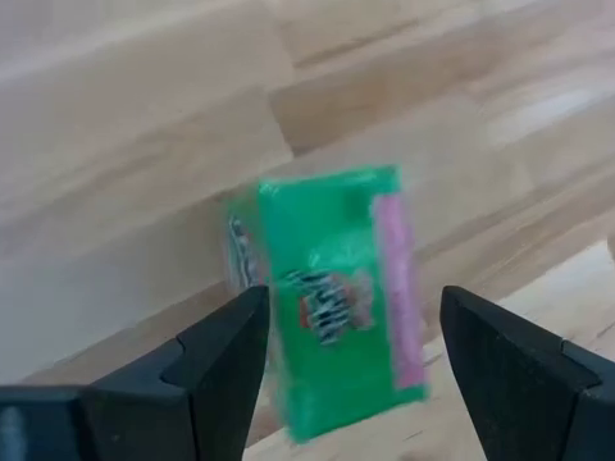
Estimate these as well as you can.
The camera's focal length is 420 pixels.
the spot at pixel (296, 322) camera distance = 4 in
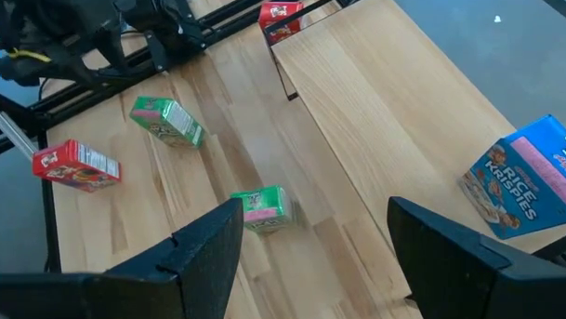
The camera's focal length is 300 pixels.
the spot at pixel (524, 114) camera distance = 52 in
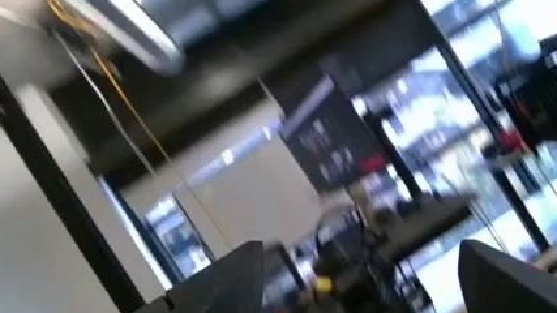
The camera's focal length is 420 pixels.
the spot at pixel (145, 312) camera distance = 3 in
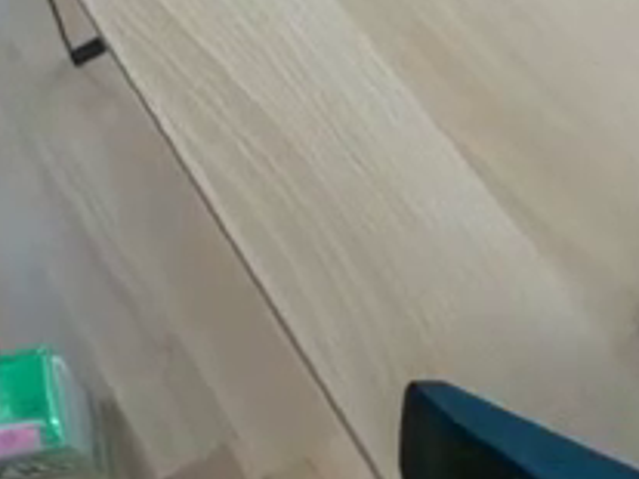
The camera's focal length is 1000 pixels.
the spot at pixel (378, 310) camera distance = 15 in
